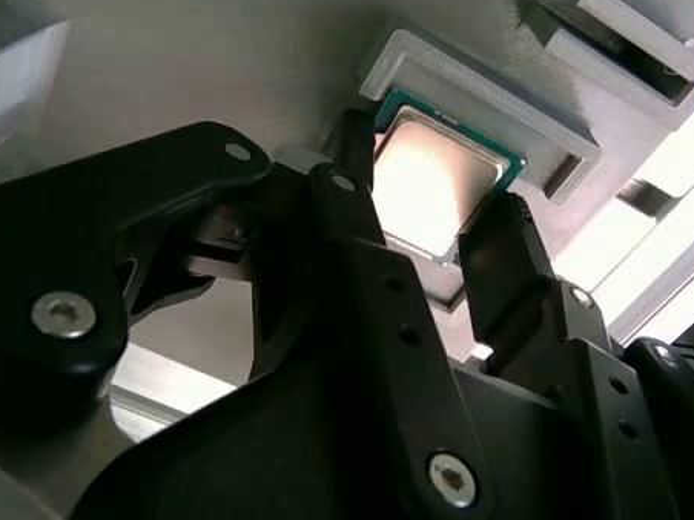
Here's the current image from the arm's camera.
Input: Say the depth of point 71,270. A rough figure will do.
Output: 74 mm.
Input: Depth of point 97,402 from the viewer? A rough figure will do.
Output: It's roughly 70 mm from the lens.
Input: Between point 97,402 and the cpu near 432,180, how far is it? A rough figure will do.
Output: Best guess: 96 mm.
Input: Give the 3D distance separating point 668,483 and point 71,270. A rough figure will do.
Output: 79 mm or so.
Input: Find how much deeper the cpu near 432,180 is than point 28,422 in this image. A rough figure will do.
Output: The cpu near 432,180 sits 78 mm further back.
